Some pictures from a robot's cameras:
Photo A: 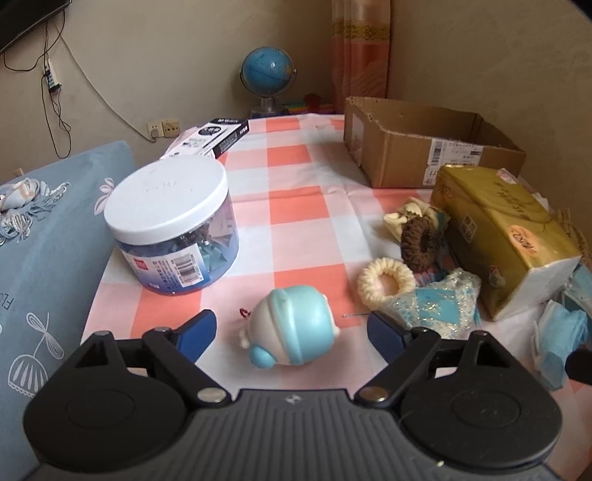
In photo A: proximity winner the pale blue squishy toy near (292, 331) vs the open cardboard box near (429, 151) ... the pale blue squishy toy
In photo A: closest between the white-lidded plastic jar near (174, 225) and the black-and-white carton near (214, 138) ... the white-lidded plastic jar
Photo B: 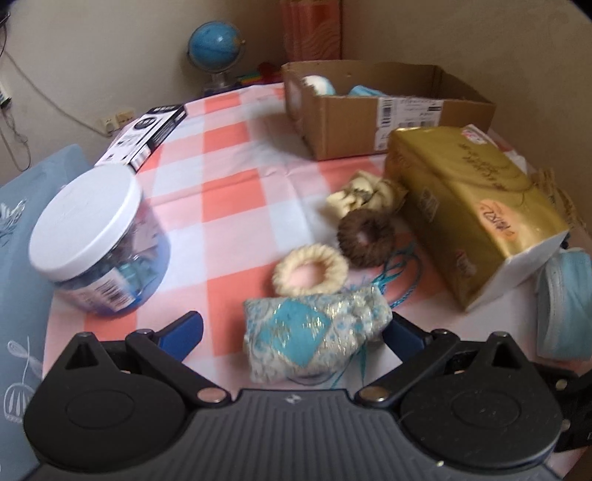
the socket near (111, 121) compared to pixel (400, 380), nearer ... pixel (400, 380)
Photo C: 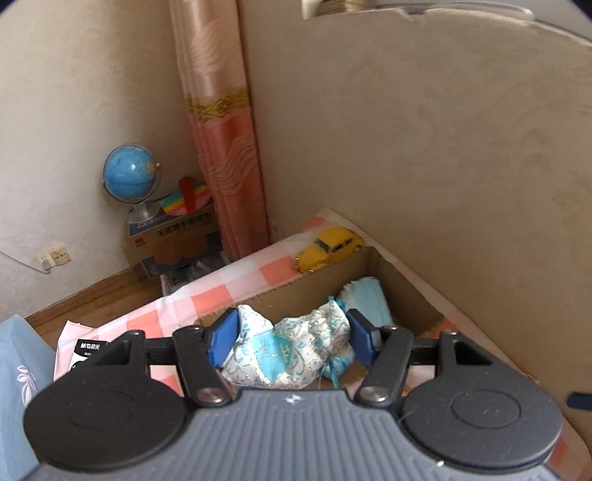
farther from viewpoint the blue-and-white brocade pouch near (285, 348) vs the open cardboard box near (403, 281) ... the open cardboard box
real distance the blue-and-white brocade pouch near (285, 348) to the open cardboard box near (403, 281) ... 215 millimetres
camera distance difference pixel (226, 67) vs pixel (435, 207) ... 251 millimetres
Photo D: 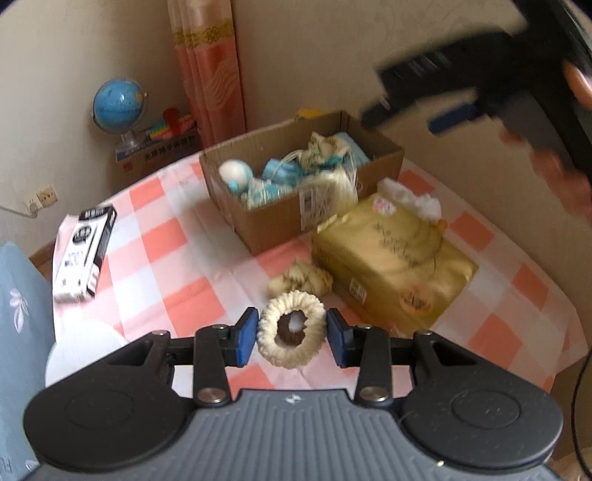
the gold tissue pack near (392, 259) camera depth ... 217 millimetres
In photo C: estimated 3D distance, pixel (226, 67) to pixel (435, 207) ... 587 millimetres
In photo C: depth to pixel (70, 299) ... 1007 millimetres
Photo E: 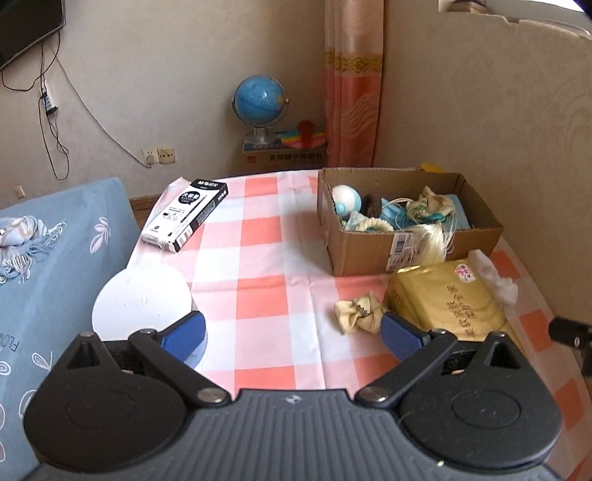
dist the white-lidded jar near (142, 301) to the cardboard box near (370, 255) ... 229 millimetres
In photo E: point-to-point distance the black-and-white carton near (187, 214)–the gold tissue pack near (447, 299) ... 348 millimetres
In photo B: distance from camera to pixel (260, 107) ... 348 millimetres
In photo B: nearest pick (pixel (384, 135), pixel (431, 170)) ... pixel (431, 170)
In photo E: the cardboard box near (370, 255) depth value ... 287 millimetres
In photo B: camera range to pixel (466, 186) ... 141 millimetres
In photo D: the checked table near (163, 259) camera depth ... 304 millimetres
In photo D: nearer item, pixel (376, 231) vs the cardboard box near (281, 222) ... pixel (376, 231)
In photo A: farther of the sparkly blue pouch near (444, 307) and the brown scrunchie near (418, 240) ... the brown scrunchie
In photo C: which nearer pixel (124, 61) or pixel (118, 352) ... pixel (118, 352)
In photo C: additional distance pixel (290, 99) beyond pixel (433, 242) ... 172 millimetres
